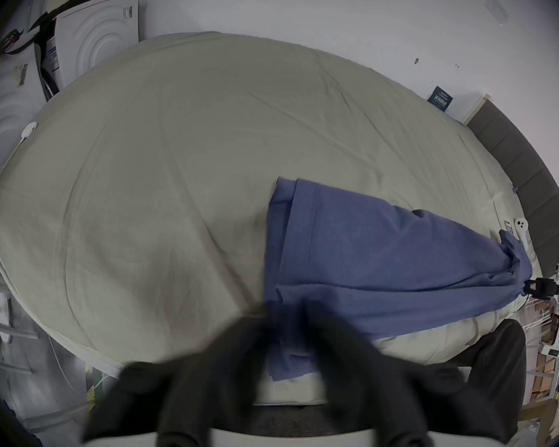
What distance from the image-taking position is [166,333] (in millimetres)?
111

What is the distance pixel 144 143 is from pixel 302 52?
0.67m

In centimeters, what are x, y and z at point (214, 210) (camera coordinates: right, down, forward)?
(-5.8, -1.2, 16.4)

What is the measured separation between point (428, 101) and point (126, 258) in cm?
154.8

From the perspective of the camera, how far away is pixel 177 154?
0.18 metres

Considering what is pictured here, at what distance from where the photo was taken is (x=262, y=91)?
0.28 m

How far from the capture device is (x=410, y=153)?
0.970ft

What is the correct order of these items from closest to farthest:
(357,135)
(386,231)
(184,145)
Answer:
(386,231) < (184,145) < (357,135)

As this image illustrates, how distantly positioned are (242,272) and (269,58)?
0.56 m

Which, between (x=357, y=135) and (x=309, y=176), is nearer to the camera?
(x=309, y=176)

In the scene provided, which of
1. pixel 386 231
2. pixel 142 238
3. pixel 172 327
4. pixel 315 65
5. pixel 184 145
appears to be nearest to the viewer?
pixel 172 327

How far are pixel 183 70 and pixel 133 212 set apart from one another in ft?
1.16

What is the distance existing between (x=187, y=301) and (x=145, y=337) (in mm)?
48

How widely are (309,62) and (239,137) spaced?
46.7 centimetres

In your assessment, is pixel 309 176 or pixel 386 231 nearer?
pixel 386 231

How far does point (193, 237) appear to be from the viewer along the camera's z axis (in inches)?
5.85

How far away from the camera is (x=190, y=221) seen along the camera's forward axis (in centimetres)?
15.4

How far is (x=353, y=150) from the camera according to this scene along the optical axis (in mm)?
249

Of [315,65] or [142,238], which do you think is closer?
[142,238]

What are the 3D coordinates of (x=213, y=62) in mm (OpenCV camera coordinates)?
(-162, -373, 328)

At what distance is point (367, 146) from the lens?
10.40 inches

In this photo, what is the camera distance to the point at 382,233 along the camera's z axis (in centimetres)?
16.0

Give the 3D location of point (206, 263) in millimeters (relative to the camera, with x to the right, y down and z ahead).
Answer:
(-57, 31, 142)
